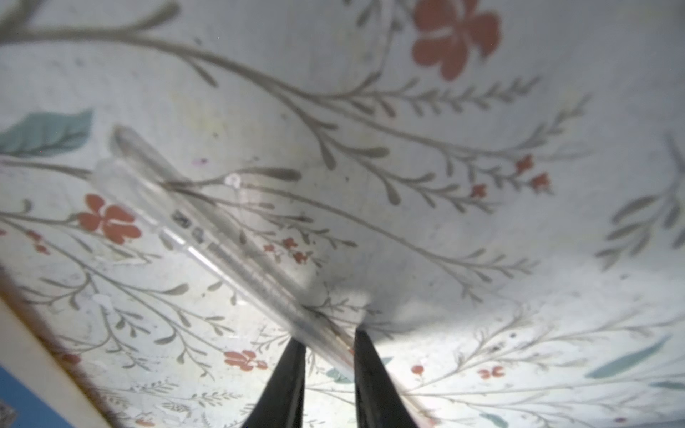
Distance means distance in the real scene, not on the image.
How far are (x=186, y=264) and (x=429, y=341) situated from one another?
0.091 metres

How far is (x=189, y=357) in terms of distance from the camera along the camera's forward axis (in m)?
0.105

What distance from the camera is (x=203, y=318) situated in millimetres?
89

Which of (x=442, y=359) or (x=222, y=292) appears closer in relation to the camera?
(x=222, y=292)

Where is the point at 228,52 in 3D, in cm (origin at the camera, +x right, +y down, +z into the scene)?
(-1.8, -2.6, 4.3)

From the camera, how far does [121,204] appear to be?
0.062 m

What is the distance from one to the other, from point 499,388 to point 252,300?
0.405 feet

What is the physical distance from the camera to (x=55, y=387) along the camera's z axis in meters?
0.099

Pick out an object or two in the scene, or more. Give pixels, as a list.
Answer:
- thin clear tube [229, 238]

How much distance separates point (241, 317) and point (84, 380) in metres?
0.106

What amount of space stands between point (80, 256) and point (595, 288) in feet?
0.522

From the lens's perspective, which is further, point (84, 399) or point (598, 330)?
point (84, 399)

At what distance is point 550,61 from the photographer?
1.69 inches

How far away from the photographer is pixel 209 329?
0.093 m

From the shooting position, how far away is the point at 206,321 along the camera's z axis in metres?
0.090

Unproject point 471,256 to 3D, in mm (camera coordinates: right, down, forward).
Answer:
(41, 13, 69)

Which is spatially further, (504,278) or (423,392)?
(423,392)

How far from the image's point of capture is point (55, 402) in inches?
3.92
